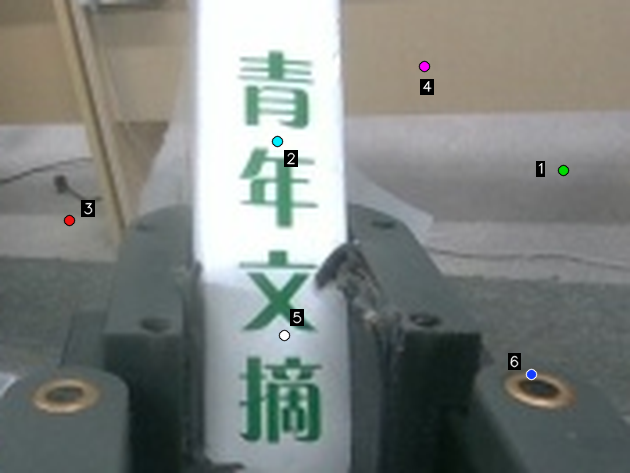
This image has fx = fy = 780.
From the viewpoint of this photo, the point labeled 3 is 6.2 ft away.
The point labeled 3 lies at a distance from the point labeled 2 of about 6.2 ft.
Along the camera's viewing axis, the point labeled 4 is 4.8 ft out.
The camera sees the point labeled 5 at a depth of 0.3 ft.
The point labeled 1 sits 6.4 ft from the camera.
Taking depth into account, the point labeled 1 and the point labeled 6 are 6.5 ft apart.
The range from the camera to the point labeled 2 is 0.3 ft.
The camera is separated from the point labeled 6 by 0.3 ft.
